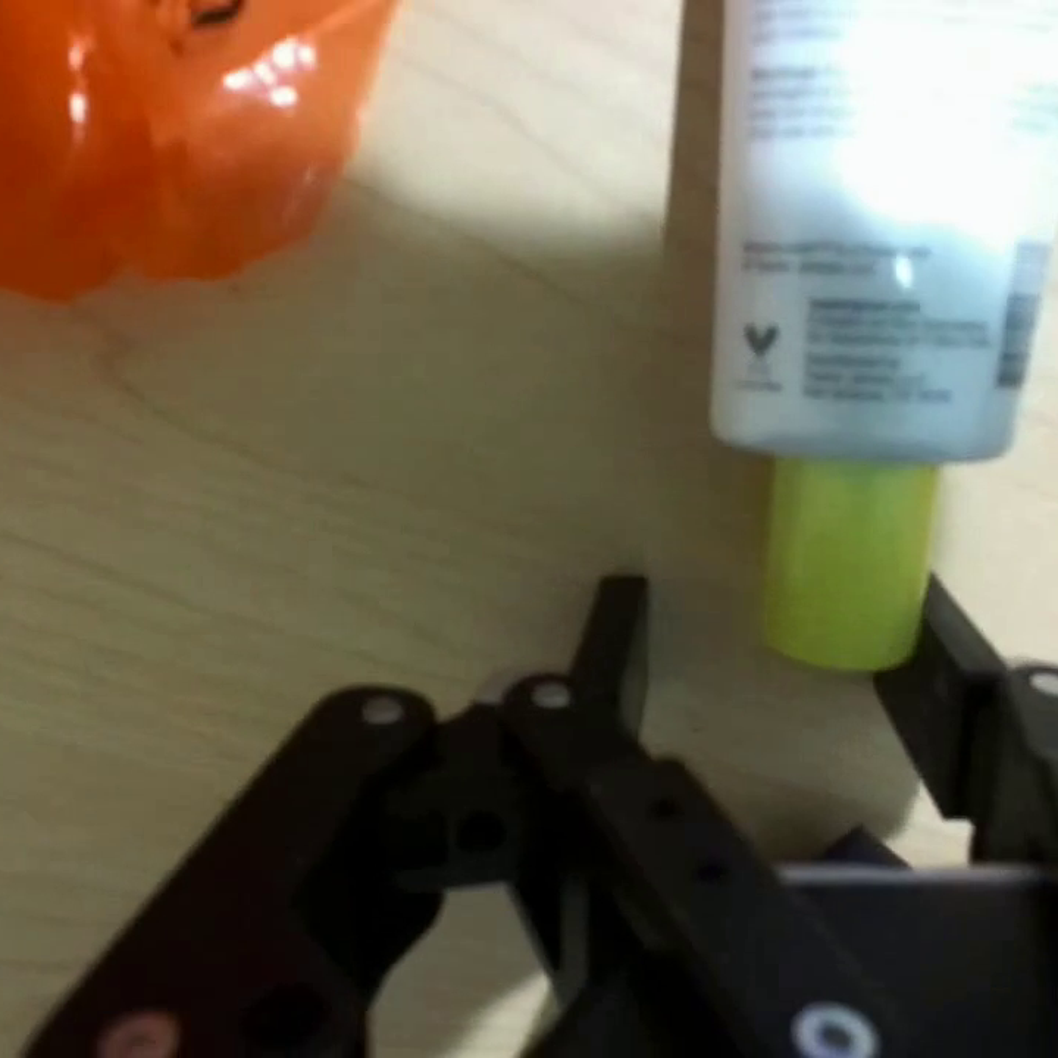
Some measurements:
Cropping in from just one edge, from which edge, top or bottom, would the bottle at x=897, y=97 survive longer than the yellow-green cap at x=851, y=509?

bottom

Does dragging the orange plastic bag at x=28, y=144 leftward take it away from the middle of the image?

yes

